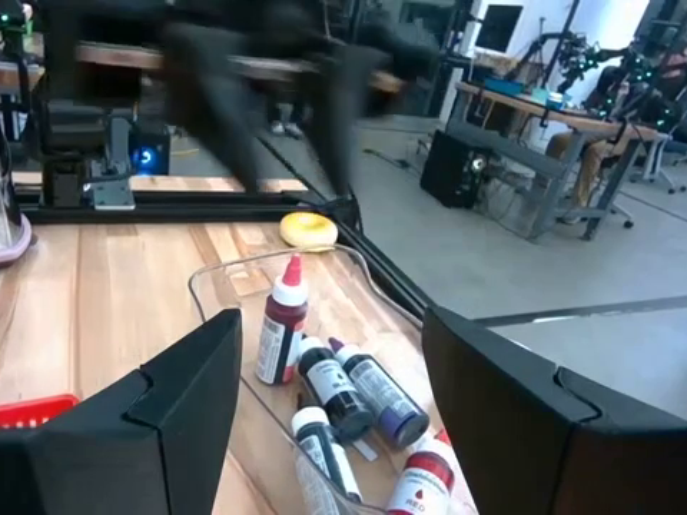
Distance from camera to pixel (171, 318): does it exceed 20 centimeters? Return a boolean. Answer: true
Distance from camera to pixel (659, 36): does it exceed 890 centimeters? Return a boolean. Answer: false
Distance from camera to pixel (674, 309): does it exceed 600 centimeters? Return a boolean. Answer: false
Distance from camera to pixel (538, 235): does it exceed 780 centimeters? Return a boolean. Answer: false
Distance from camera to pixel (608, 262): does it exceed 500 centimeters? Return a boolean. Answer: false
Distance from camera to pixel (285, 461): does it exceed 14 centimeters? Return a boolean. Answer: true
